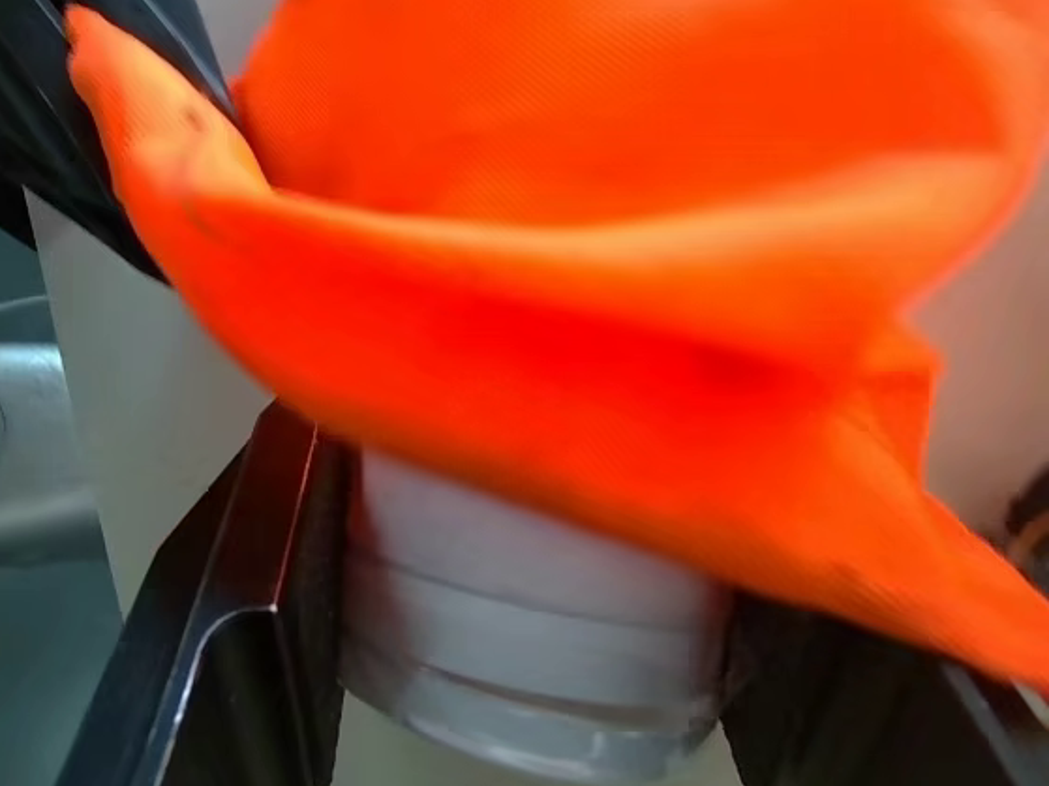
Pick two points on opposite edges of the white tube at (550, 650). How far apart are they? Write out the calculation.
Physical size ~ 3.7 cm
Edges: (346, 575), (716, 712)
Size in the image = sqrt((716 - 346)**2 + (712 - 575)**2) = 395 px
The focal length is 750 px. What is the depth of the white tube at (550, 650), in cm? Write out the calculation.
Distance from the camera = focal length * physical size / size in the image = 750 * 3.7 / 395 = 7.0 cm
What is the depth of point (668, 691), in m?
0.066
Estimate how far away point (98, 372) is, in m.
0.134
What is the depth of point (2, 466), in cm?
29.1
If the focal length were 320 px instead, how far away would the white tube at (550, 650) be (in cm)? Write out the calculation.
Distance from the camera = focal length * physical size / size in the image = 320 * 3.7 / 395 = 3.0 cm
